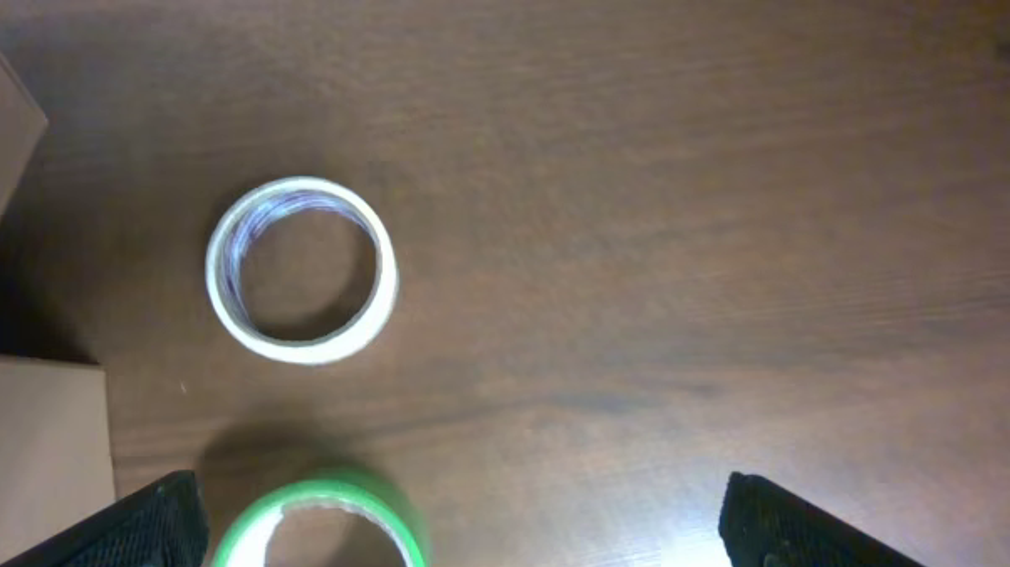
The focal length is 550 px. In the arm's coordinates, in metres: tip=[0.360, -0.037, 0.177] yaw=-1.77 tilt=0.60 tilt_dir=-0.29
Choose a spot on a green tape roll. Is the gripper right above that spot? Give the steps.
Green tape roll: pixel (348, 488)
Where the gripper would land: (446, 429)
Error right in the image ~ -0.045 m
Error up in the image ~ -0.024 m
Image right, in the arm's axes = (cos(yaw), sin(yaw)) = (cos(-1.77), sin(-1.77)) = (-0.198, -0.980)
Image up, in the arm's axes = (-sin(yaw), cos(yaw)) = (0.980, -0.198)
Move = error right * image right + error up * image up = -0.045 * (-0.198, -0.980) + (-0.024) * (0.980, -0.198) = (-0.015, 0.049) m
Target = tip + move = (0.360, -0.037) + (-0.015, 0.049) = (0.345, 0.012) m
Length of the move = sqrt((-0.015)**2 + 0.049**2) = 0.051 m
Lined up (within 0.02 m)? 0.051 >= 0.02, so no
